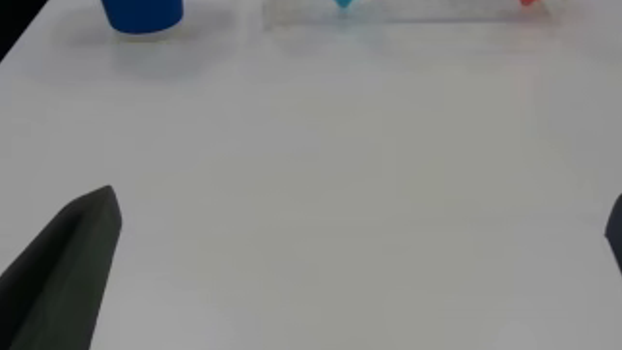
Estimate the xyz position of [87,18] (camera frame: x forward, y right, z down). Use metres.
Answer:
(0.532, -0.186, -0.129)

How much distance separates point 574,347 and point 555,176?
120 mm

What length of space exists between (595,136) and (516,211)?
94 millimetres

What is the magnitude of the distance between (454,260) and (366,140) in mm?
110

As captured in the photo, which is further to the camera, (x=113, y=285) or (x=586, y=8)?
(x=586, y=8)

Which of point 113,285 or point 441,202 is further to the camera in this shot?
point 441,202

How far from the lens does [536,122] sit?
0.399m

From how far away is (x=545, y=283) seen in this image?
295 millimetres

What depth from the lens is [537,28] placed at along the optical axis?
50.0 centimetres

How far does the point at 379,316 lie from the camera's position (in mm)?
280

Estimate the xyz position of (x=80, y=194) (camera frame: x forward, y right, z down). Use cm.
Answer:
(35.4, -13.1, 1.1)

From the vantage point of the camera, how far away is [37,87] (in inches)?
17.59

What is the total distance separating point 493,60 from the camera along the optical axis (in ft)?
1.519

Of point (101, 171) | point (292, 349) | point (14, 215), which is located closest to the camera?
point (292, 349)

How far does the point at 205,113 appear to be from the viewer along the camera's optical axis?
16.35 inches

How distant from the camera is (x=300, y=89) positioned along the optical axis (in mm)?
437

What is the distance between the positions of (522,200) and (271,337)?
6.33 inches

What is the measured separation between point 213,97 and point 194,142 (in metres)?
0.051

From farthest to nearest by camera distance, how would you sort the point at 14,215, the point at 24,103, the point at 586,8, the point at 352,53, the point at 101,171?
the point at 586,8 > the point at 352,53 > the point at 24,103 > the point at 101,171 > the point at 14,215

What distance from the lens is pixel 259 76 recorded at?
17.81 inches

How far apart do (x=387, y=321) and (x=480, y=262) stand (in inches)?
2.40

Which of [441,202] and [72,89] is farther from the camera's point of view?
[72,89]

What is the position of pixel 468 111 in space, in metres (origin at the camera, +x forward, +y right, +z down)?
(0.411, 0.102, -0.041)
